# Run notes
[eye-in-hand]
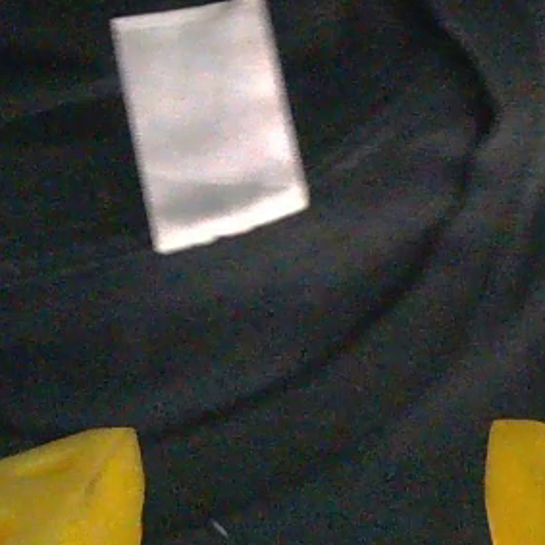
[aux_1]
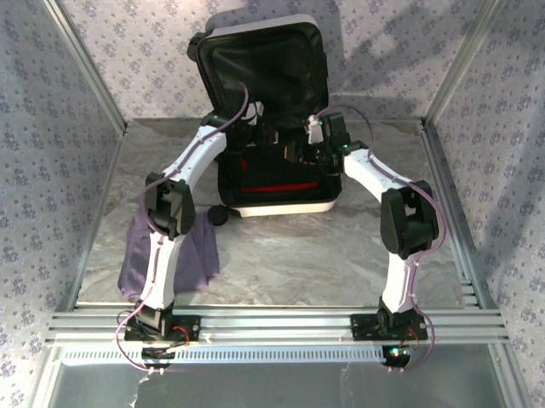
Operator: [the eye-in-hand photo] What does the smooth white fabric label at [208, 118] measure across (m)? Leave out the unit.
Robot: 0.032
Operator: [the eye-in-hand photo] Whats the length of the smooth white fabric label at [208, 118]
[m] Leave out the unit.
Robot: 0.047
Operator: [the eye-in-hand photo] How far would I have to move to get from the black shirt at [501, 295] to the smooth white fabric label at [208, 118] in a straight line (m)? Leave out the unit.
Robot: 0.088
